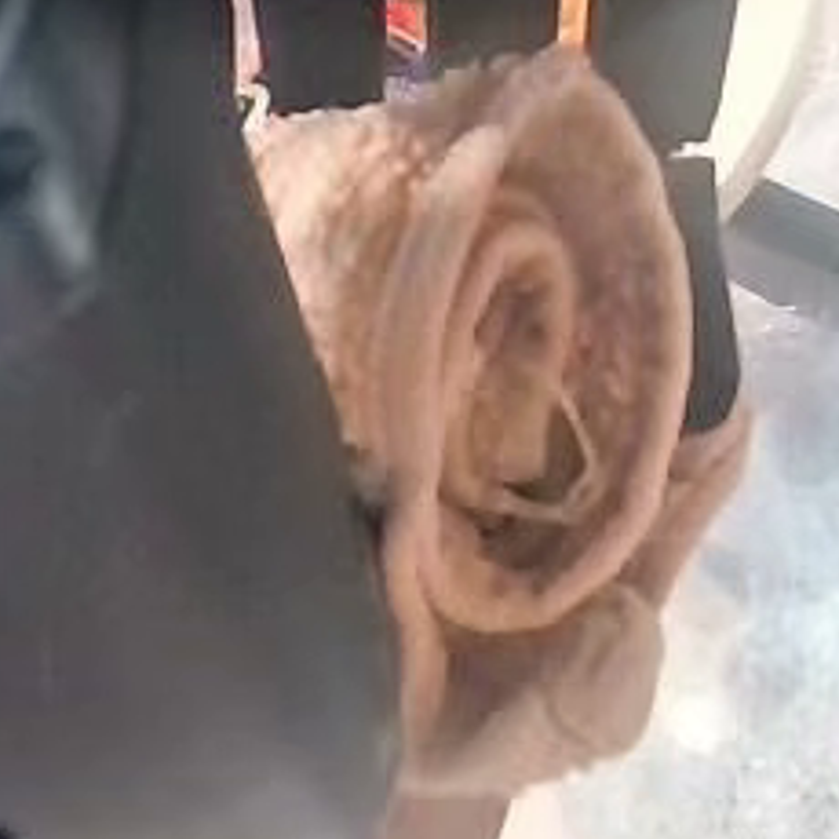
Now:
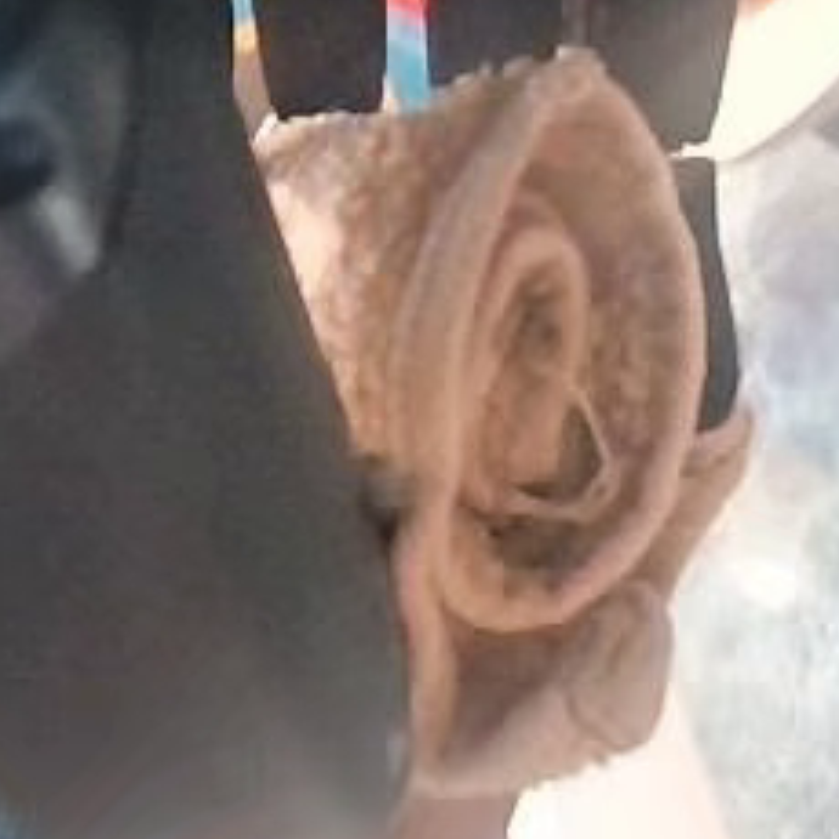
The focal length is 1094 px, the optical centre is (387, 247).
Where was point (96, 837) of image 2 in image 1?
on the gripper
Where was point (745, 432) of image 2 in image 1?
on the gripper
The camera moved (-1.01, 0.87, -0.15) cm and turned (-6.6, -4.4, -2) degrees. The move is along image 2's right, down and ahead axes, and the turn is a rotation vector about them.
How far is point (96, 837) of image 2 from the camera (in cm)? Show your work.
Same point in image 1: it moves with the camera, so can't triangulate
Depth ≈ 6.6 cm
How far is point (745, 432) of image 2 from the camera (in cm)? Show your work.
Same point in image 1: it moves with the camera, so can't triangulate
Depth ≈ 11.1 cm
